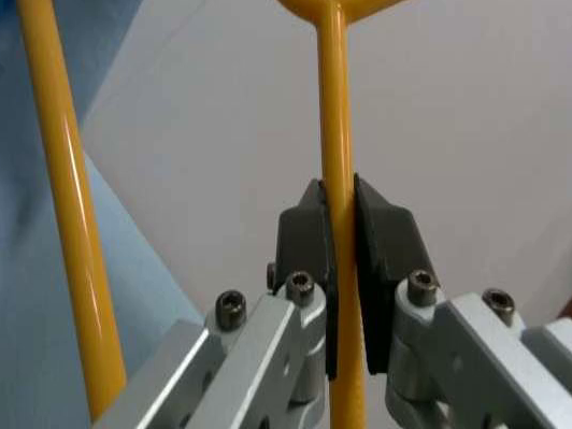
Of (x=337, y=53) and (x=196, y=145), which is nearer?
(x=337, y=53)

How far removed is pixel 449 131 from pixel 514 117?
0.126 m

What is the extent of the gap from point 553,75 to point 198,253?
2.173ft

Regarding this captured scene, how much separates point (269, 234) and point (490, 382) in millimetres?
508

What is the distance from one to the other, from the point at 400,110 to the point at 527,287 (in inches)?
13.73

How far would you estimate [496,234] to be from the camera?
2.020ft

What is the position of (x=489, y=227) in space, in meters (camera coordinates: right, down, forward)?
(0.373, 0.018, 0.614)

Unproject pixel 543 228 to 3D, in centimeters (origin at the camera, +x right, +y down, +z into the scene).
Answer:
(48.3, 2.0, 62.1)

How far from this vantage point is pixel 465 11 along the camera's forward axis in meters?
0.585

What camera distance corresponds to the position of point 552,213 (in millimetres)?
620

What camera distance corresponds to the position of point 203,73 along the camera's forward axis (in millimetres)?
547

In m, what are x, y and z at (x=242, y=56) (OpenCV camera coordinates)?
(-0.068, -0.189, 0.557)

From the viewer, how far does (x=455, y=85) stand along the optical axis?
0.593 meters

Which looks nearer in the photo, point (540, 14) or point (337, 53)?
point (337, 53)

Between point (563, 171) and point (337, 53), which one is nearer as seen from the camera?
point (337, 53)

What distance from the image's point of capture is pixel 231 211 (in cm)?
55.4

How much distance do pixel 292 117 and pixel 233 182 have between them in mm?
124

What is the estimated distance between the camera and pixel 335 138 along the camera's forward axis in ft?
0.386

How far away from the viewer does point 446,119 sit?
595 millimetres

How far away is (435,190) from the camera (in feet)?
1.981

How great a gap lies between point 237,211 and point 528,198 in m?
0.529
